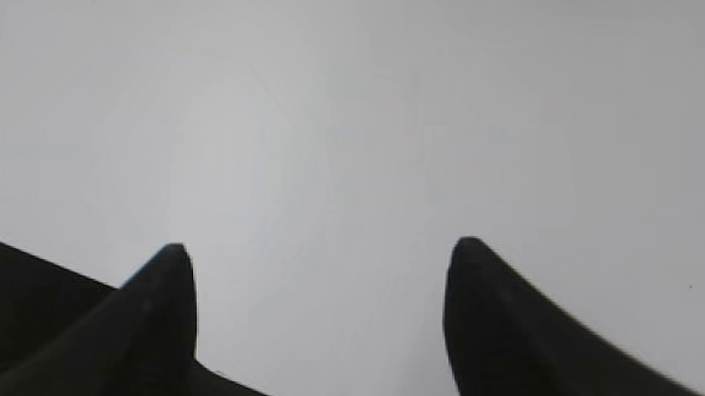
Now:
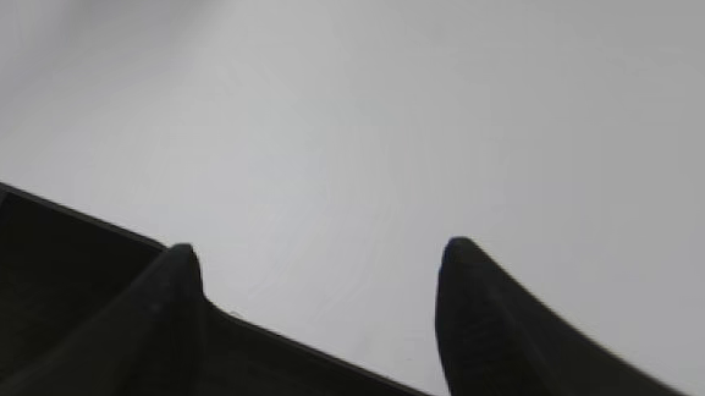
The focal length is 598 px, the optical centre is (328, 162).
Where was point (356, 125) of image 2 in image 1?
[334, 183]
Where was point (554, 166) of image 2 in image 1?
[515, 230]
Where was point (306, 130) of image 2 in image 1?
[286, 188]
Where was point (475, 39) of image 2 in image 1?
[450, 93]
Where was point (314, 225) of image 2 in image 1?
[294, 287]
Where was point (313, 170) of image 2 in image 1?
[293, 230]
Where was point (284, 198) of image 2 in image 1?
[265, 259]
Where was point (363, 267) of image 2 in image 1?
[338, 329]
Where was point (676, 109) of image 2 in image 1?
[631, 173]
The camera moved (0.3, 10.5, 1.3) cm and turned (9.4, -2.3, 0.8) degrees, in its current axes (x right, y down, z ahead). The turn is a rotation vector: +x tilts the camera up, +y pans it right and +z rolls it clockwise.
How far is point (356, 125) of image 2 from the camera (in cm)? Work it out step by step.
In image 1: (334, 183)
Lens distortion: small
Corrected for the turn = (334, 183) rotated by (-9.4, 2.3, -0.8) degrees = (359, 283)
Parallax in y = 283 − 125 = 158 px
Pixels from centre = 283 − 162 = 121 px
Depth = (focal length × move down − pixels from centre × move ahead) ÷ parallax = (598 × 10.5 − 121 × 1.3) ÷ 158 = (6279 − 157.3) ÷ 158 = 6121.7 ÷ 158 = 38.7 cm
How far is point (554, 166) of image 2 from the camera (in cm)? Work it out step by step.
In image 1: (515, 230)
Lens distortion: small
Corrected for the turn = (515, 230) rotated by (-9.4, 2.3, -0.8) degrees = (550, 331)
Parallax in y = 331 − 166 = 165 px
Pixels from centre = 331 − 162 = 169 px
Depth = (focal length × move down − pixels from centre × move ahead) ÷ parallax = (598 × 10.5 − 169 × 1.3) ÷ 165 = (6279 − 219.7) ÷ 165 = 6059.3 ÷ 165 = 36.7 cm
